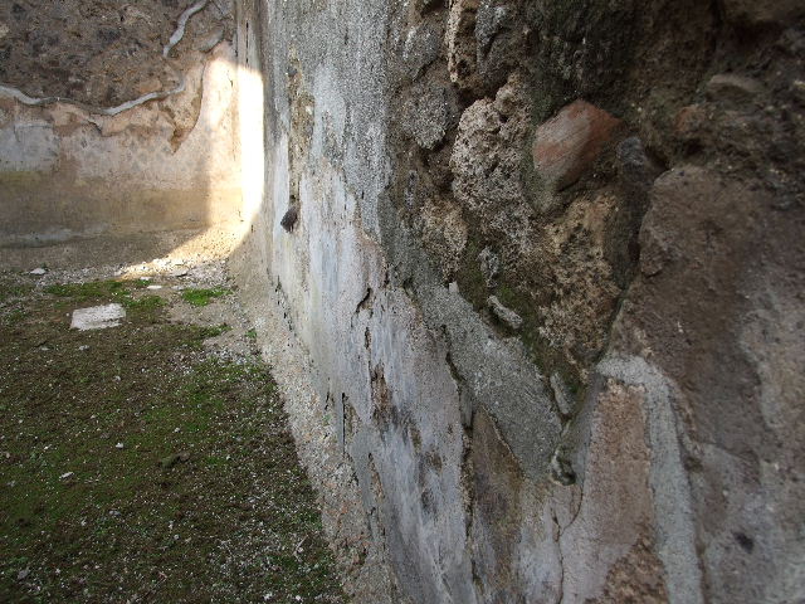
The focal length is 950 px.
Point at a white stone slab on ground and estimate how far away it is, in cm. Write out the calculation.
Location: (97, 317)
Opposite edges: (71, 324), (125, 312)
Span in the image = √((125 - 71)² + (324 - 312)²) = 55 px
Physical span ≈ 28.0 cm
Distance = focal length · physical span / span in the image = 950 · 28.0 / 55 = 483.6 cm
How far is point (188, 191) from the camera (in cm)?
608.3
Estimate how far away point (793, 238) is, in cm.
204.0
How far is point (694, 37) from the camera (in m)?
2.14
